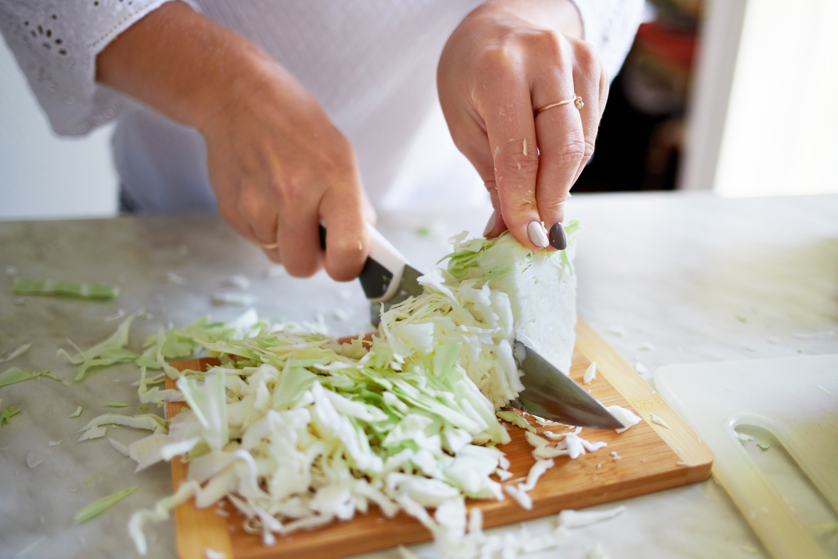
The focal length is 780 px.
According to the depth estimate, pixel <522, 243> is 38 centimetres from the camera.
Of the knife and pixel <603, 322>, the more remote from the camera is pixel <603, 322>.
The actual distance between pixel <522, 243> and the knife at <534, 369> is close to 6 centimetres.
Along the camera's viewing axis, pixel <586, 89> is 38 centimetres out.
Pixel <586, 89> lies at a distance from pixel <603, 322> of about 16 centimetres.
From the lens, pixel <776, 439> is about 38 centimetres away.
